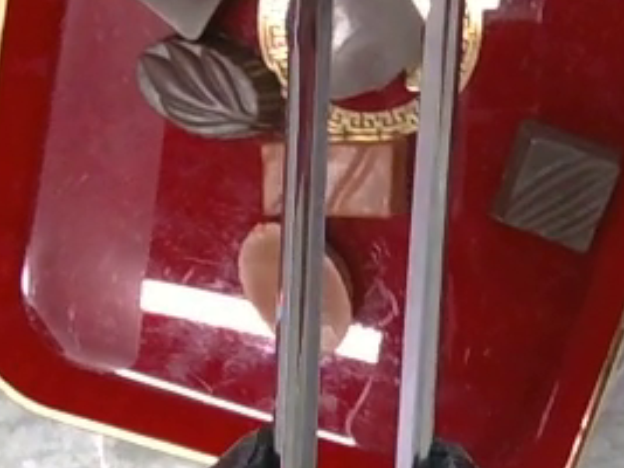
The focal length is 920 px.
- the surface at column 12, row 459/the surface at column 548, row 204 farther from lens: the surface at column 12, row 459
